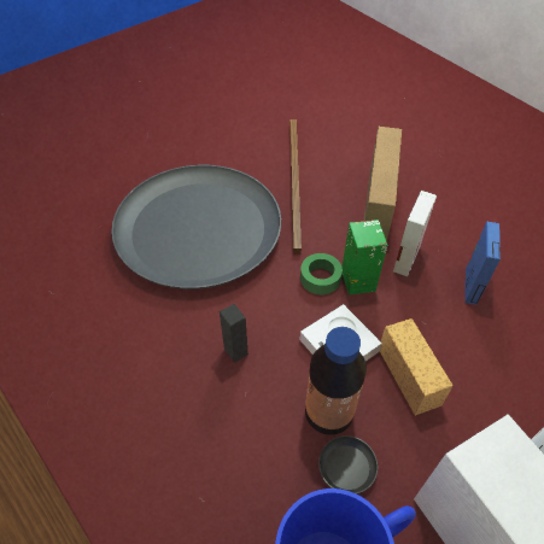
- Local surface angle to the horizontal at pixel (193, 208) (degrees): 0°
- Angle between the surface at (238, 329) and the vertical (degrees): 1°
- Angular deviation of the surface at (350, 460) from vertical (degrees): 90°
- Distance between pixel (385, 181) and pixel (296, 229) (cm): 13.0 cm
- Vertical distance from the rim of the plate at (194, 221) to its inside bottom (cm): 1.5 cm
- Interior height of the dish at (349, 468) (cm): 0.9 cm
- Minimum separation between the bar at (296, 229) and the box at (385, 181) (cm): 7.9 cm
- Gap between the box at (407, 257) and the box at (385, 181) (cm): 2.2 cm
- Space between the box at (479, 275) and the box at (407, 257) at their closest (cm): 6.3 cm
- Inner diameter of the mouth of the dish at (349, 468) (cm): 5.6 cm
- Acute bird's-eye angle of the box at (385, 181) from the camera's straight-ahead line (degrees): 11°
